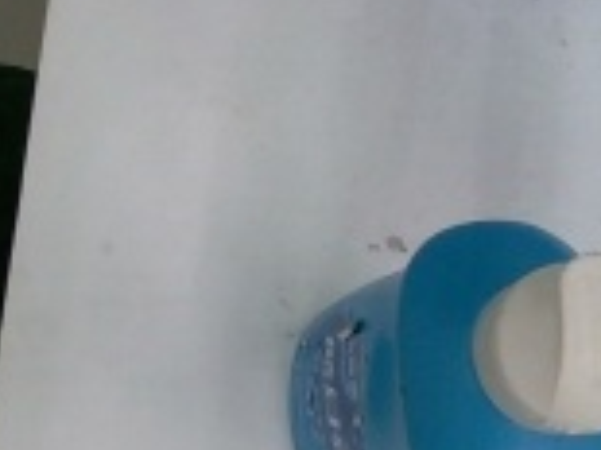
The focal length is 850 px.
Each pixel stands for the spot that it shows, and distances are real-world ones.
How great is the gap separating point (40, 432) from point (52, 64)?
163 mm

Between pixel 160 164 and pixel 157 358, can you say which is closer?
pixel 157 358

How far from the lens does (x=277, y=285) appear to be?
36.2 cm

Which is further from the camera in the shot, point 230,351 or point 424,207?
point 424,207

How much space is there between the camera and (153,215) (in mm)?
361

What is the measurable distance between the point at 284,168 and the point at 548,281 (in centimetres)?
21.7

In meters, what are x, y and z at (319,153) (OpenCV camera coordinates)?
(0.007, -0.031, 0.382)

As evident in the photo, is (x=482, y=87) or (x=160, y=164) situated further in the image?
(x=482, y=87)

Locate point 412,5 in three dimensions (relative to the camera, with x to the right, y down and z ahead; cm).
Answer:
(4.8, -9.8, 41.0)

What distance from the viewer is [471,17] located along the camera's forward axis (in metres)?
0.413

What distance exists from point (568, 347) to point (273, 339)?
20.1 cm

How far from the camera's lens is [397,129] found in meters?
0.392

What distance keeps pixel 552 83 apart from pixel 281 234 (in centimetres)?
14.3

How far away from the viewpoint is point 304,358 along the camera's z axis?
0.320 metres

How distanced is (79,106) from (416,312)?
0.728ft

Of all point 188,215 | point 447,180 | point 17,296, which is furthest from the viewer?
point 447,180

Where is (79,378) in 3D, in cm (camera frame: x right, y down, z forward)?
(-9.1, 6.3, 33.6)

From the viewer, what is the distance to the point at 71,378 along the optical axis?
335 mm

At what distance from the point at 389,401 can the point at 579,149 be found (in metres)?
0.231

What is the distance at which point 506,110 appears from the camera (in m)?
0.403

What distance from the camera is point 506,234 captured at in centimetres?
21.1

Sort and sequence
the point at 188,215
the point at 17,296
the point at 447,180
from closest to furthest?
the point at 17,296
the point at 188,215
the point at 447,180

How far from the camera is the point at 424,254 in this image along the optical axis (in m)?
0.209
